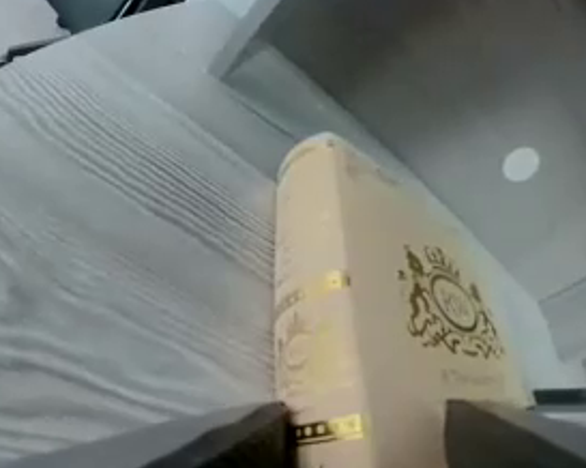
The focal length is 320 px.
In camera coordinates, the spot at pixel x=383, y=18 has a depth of 275 millimetres.
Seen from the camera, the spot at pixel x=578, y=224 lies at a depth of 361 millimetres.
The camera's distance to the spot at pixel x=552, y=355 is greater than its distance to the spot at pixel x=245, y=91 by 155 millimetres.
